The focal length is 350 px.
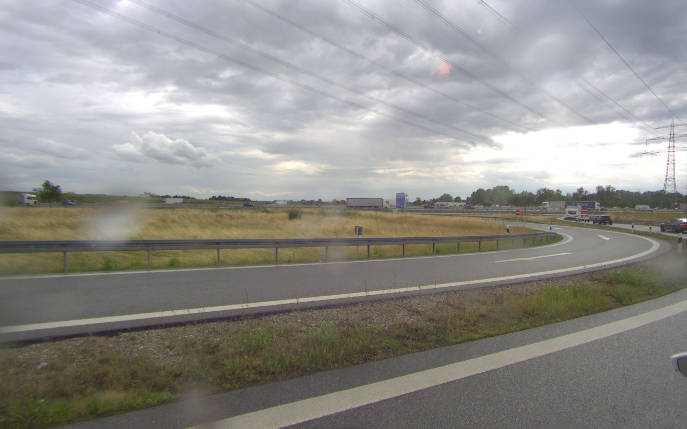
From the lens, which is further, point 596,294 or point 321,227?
point 321,227

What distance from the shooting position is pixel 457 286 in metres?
7.77

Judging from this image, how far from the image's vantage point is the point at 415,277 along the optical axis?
26.3 ft

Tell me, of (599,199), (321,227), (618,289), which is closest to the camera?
(618,289)

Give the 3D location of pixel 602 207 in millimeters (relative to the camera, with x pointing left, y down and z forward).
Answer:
(-36643, -1298, 50462)

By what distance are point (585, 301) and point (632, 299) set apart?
1452mm

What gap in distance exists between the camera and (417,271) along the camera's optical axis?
937 centimetres

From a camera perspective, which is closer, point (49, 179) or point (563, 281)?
point (563, 281)

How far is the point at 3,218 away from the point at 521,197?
58.2 meters

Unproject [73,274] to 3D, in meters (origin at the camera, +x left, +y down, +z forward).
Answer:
(6.32, 1.28, 8.17)

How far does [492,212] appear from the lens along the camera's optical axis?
2131 inches

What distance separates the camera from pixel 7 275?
791 centimetres

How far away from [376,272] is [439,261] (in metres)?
3.41

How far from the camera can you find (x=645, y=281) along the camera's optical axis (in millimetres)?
8507

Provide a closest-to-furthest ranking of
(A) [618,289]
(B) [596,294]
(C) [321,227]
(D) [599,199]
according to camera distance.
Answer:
(B) [596,294] → (A) [618,289] → (C) [321,227] → (D) [599,199]

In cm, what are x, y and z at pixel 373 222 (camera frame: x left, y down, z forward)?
(-235, 44, 3069)

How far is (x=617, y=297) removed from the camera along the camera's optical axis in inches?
284

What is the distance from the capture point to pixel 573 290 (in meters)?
7.17

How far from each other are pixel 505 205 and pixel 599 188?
41.8 ft

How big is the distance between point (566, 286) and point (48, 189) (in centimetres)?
8925

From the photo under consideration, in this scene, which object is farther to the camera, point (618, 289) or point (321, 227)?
point (321, 227)

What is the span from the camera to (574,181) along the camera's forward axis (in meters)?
52.3

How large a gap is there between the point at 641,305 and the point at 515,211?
166ft
